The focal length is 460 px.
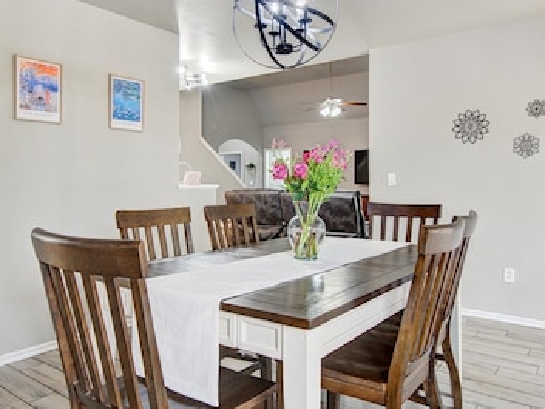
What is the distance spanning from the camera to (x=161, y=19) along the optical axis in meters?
3.55

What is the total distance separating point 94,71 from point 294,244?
216 centimetres

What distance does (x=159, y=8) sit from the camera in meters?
3.32

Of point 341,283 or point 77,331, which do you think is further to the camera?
point 341,283

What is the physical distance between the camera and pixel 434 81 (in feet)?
13.6

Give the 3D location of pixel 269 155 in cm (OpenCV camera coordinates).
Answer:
(-10, -121, 1105)

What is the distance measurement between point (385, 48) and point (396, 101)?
51 centimetres

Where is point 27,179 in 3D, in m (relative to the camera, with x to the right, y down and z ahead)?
(-1.61, -0.16, 2.88)

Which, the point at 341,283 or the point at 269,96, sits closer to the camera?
the point at 341,283

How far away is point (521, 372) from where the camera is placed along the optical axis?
2867mm

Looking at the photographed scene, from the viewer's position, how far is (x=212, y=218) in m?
2.54

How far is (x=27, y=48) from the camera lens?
2.85 metres

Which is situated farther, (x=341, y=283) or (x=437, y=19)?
(x=437, y=19)

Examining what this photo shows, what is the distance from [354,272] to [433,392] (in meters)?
0.54

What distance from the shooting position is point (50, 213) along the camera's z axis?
3.02 m

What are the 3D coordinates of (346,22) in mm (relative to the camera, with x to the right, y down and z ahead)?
(599, -1503, 3769)

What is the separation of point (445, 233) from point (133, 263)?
0.94 m

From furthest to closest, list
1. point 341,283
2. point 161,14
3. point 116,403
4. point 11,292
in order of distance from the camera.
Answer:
1. point 161,14
2. point 11,292
3. point 341,283
4. point 116,403

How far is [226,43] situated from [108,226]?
7.04 feet

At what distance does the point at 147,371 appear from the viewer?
1082 millimetres

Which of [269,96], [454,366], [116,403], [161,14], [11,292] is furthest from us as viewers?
[269,96]

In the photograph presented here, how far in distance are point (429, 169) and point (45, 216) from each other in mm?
3193

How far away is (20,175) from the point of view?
2846 mm
